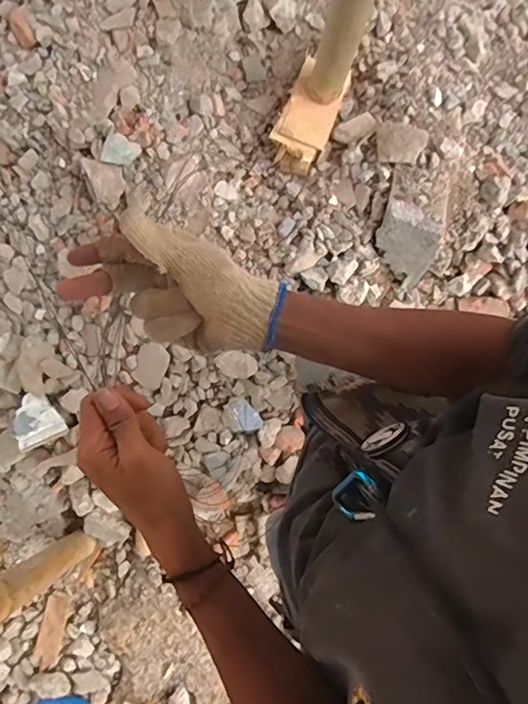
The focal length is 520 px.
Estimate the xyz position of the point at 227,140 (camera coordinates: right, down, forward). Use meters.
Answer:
(-0.083, -0.474, 1.156)

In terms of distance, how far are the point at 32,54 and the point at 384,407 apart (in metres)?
1.087

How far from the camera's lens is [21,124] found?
1.108m

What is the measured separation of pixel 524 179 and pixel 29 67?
110.4 cm

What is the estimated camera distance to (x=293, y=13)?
121.6 cm

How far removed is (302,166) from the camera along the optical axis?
114.5cm

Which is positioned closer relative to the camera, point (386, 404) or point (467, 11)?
point (386, 404)

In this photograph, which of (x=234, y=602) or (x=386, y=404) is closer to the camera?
(x=234, y=602)

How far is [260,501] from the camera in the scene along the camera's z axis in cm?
132.6

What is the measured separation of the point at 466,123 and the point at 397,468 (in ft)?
3.319

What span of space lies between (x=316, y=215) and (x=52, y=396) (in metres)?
0.742

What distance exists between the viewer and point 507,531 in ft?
0.771

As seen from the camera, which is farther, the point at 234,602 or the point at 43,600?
the point at 43,600

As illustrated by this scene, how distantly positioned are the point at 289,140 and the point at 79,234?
0.507 m

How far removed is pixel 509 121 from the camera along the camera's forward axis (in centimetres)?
113.8

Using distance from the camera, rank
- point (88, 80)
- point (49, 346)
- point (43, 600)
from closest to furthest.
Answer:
point (88, 80) < point (49, 346) < point (43, 600)

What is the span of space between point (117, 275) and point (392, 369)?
23.4 cm

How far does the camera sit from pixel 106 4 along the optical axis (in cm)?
106.0

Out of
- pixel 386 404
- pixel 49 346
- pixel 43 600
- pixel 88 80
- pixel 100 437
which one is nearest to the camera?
pixel 100 437

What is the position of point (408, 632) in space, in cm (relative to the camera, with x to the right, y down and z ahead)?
(7.1, 13.9, 25.6)

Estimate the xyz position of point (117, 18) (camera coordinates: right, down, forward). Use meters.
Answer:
(-0.301, -0.683, 1.059)

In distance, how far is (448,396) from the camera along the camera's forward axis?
0.415 meters

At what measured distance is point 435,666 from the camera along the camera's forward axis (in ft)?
0.752
